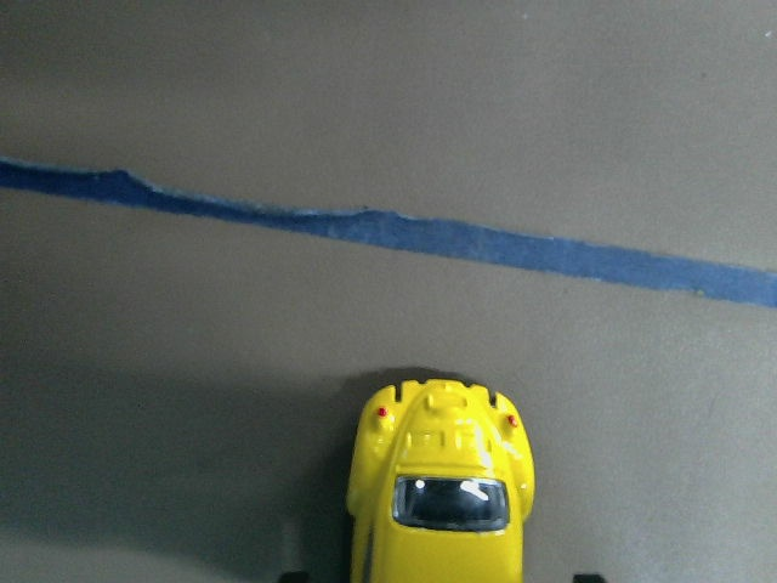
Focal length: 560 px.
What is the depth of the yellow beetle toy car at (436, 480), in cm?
13.7
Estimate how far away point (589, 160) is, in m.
0.150
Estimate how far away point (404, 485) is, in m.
0.126
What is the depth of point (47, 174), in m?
0.145
